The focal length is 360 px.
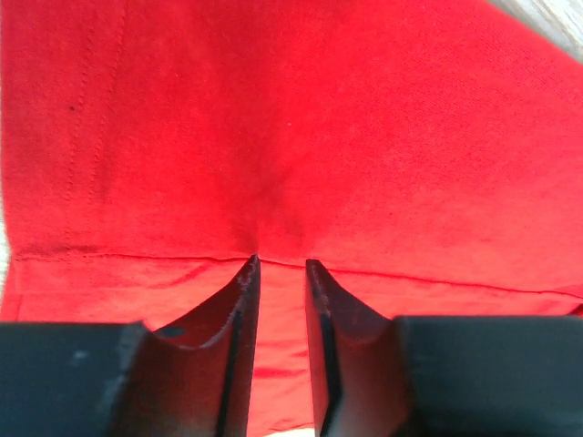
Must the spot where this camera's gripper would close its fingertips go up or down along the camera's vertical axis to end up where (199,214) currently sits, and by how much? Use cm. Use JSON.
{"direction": "up", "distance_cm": 2.0}

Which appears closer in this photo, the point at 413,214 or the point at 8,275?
the point at 8,275

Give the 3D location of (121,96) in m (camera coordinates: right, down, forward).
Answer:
(-0.048, -0.035, 0.099)

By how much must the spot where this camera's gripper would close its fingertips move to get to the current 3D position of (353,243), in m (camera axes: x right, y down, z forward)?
(0.032, -0.008, 0.016)

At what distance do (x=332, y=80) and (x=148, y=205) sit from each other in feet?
0.25

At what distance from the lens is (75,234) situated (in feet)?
0.41

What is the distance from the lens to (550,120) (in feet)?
0.46

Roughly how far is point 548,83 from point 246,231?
0.412 ft

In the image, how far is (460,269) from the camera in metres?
0.20

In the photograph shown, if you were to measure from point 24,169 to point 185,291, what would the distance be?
77 mm

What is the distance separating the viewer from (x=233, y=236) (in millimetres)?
144

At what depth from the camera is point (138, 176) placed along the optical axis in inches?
4.58

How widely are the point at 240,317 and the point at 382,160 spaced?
0.263 ft

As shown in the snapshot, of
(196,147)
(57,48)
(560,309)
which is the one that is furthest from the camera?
(560,309)

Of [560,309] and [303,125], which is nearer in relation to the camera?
[303,125]

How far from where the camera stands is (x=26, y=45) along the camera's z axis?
86mm

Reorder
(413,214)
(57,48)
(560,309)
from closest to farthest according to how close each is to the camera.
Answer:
(57,48) < (413,214) < (560,309)

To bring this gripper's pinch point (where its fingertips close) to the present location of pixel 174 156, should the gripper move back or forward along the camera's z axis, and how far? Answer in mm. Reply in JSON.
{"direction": "back", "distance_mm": 34}

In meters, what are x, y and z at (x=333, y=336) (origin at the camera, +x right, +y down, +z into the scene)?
(0.009, 0.024, 0.073)

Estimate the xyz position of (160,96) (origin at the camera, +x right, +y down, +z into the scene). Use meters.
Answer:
(-0.038, -0.036, 0.102)

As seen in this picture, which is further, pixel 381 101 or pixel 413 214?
pixel 413 214

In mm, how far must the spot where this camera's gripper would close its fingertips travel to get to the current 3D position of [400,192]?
57

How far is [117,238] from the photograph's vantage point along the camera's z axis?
0.13 m

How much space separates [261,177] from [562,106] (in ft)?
0.39

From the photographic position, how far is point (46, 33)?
8.5cm

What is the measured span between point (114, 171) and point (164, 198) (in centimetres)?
1.9

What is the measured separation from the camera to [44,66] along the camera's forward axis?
3.53 inches
